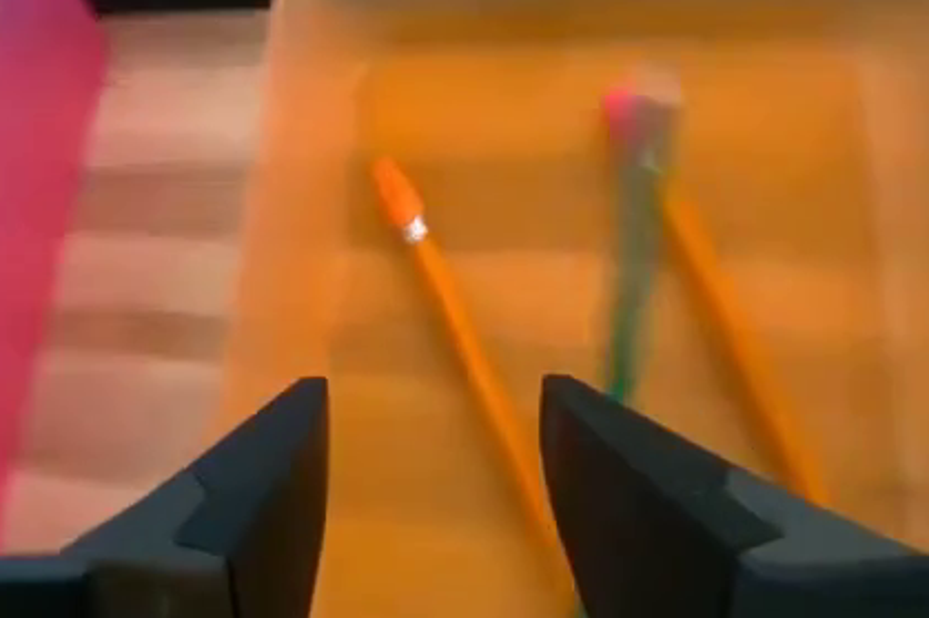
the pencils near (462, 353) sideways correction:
Right 0.7 inches
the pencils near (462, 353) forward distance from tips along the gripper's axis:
4.3 inches
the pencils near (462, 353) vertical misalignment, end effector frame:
Down 1.8 inches
